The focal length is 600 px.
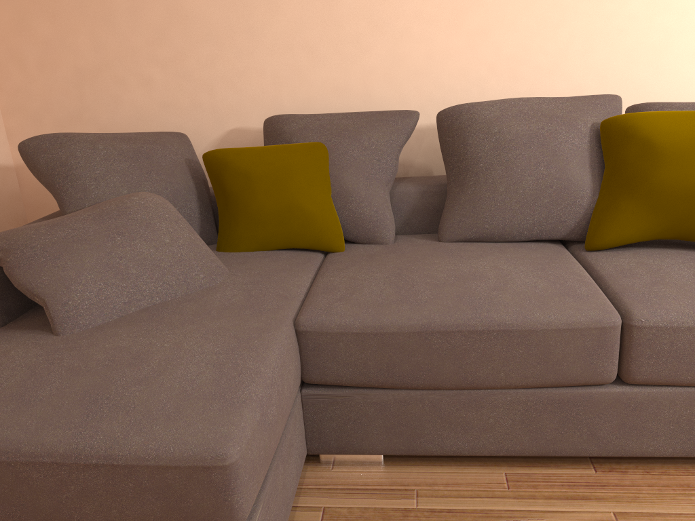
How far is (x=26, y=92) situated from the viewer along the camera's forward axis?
3.24 metres

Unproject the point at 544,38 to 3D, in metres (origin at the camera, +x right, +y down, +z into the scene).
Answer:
(0.94, -1.06, 2.88)

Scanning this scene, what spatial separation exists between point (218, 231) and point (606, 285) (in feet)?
5.69

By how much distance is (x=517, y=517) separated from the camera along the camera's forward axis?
5.82 ft

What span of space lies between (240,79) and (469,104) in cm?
122

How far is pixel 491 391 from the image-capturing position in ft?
6.20

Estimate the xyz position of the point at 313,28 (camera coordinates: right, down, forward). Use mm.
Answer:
(-166, -1145, 2974)

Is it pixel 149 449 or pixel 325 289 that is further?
pixel 325 289

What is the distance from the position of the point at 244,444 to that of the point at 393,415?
0.71 meters

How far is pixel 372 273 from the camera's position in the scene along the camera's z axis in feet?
7.19

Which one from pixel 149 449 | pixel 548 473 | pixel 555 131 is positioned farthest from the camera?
pixel 555 131

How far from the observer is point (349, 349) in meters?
1.89

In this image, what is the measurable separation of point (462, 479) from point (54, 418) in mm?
1233

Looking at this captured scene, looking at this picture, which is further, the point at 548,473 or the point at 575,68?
the point at 575,68

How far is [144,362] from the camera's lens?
5.28 feet

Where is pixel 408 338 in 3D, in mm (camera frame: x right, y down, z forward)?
(189, 241, 1851)

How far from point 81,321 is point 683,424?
6.14 feet

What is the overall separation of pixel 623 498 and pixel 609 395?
0.31 m

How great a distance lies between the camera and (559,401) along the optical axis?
1.87 meters

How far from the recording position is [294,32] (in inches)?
118

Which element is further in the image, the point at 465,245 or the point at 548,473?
the point at 465,245

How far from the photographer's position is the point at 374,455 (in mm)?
2047

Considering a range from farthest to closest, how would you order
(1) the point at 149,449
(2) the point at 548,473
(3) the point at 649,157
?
(3) the point at 649,157 > (2) the point at 548,473 > (1) the point at 149,449
